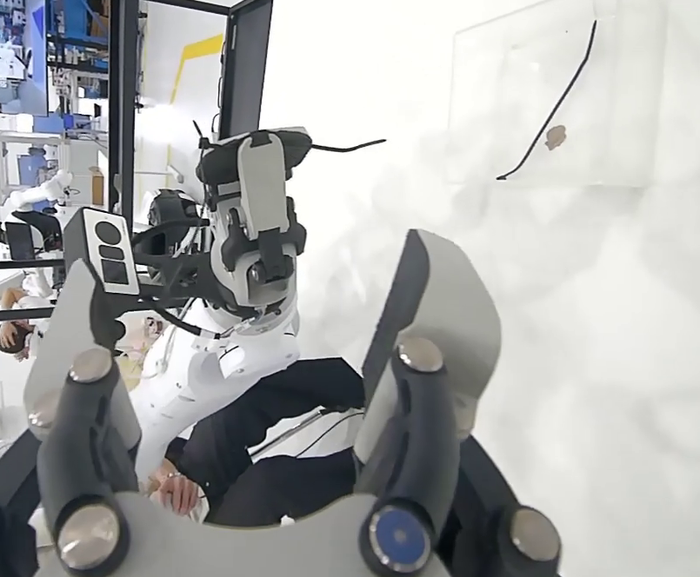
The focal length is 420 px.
What's the z-distance of the point at (160, 48) from the camera? No need to be exact. Answer in a sentence.
Answer: The point at (160, 48) sits about 2.77 metres away.
distance camera the point at (79, 438)
No need to be exact. Tell me briefly.
Answer: Close to 0.07 metres.
For this image, determine the depth of the point at (439, 73). No need to be exact. Answer in a sentence.
Answer: I'd say 0.32 metres.
From the camera, how far is the point at (246, 85)? No need to be exact. Tell me briefly.
Answer: 0.96 metres.
Please verify whether the lens is less than 0.47 metres from the point at (231, 510). Return a boolean.
Answer: False
Do you think the point at (331, 98) or the point at (338, 374) is closer to the camera? Tell me briefly.
Answer: The point at (331, 98), it seems.
Let me check the distance from the point at (246, 85) to the point at (338, 374). No need to be exact. Tell me briefly.
Answer: Approximately 0.73 metres.
